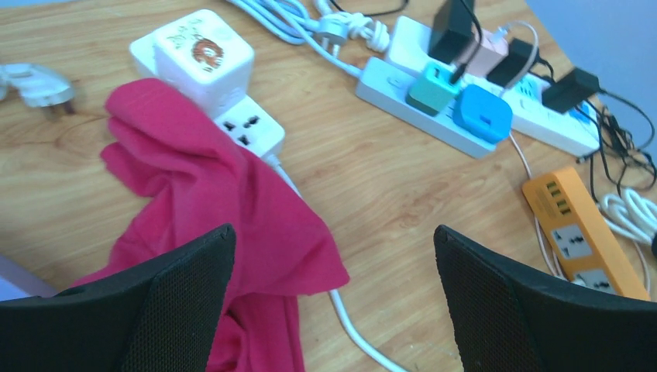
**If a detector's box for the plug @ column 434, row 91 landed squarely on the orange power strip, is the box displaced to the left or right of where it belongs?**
right

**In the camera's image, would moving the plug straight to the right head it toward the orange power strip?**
yes

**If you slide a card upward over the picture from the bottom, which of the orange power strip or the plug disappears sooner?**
the orange power strip

